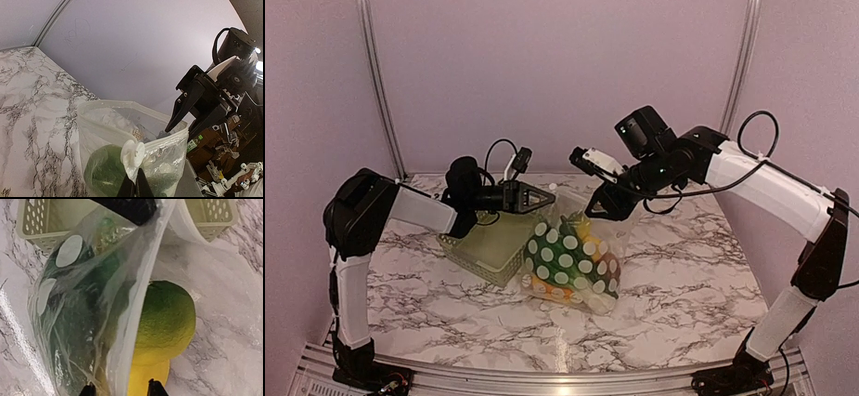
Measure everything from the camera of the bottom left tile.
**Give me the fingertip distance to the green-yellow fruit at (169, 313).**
about 0.082 m

